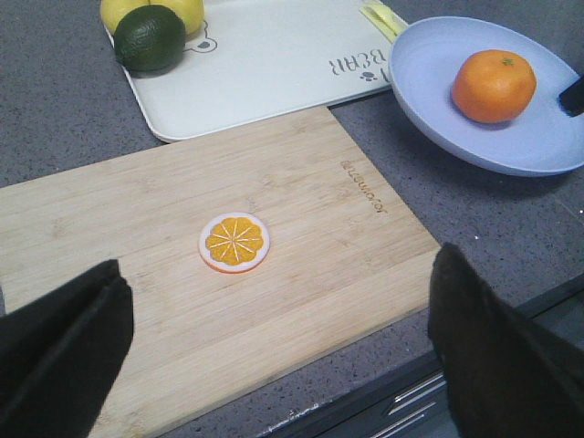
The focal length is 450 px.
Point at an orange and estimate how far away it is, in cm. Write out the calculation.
Pixel: (494, 87)
Edge pixels: (460, 69), (528, 103)
Span in pixels = √((528 - 460)² + (103 - 69)²) = 76 px
Actual span ≈ 7.2 cm
Depth = focal length × actual span / span in pixels = 450 × 7.2 / 76 = 42.6 cm
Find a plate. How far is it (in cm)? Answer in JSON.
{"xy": [540, 143], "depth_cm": 45.5}
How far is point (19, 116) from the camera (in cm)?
46.1
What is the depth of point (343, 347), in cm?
32.3
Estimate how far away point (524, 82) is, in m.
0.432
